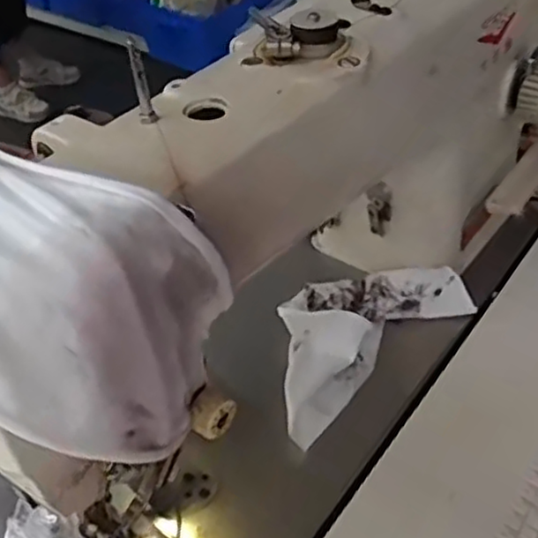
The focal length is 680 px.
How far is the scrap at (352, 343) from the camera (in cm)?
47.4
